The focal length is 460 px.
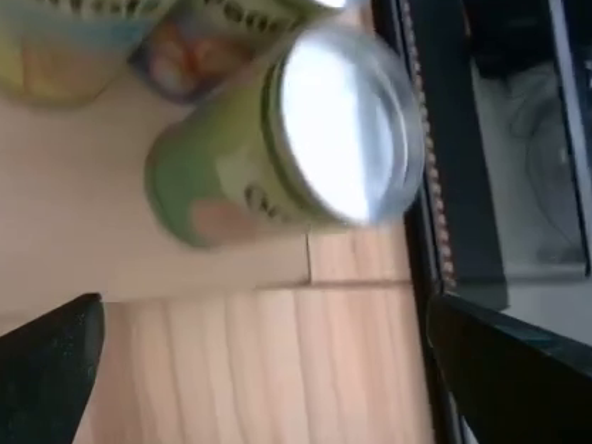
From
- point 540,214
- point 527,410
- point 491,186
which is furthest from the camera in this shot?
point 540,214

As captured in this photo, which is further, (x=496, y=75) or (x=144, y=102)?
(x=496, y=75)

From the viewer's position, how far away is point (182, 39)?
0.184 metres

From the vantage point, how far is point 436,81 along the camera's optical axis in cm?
199.7

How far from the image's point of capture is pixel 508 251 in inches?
88.51

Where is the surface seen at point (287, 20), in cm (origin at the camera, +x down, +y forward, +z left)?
(-7.0, 16.2, 0.4)

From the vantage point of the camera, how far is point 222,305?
0.275 metres

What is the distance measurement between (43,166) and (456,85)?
7.046 feet

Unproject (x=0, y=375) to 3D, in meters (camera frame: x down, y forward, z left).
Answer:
(0.022, 0.060, 0.042)

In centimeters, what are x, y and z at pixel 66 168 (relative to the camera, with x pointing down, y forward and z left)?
(-2.3, 18.7, 9.9)

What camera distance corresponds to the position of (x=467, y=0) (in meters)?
2.137

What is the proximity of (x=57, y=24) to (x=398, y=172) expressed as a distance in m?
0.123

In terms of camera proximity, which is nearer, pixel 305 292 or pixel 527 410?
pixel 527 410

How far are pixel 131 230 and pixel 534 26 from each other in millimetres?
2152

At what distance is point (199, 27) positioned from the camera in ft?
0.573

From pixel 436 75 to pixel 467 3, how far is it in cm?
41.7

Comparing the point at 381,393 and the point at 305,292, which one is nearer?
the point at 305,292

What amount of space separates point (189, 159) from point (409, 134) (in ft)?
0.282

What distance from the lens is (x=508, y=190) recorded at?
7.603ft

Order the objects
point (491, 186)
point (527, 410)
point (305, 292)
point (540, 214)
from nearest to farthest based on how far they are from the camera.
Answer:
point (527, 410)
point (305, 292)
point (491, 186)
point (540, 214)

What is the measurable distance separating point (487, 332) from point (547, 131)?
2893mm

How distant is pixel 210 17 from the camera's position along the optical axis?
0.169m

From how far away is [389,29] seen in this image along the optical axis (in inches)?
16.41
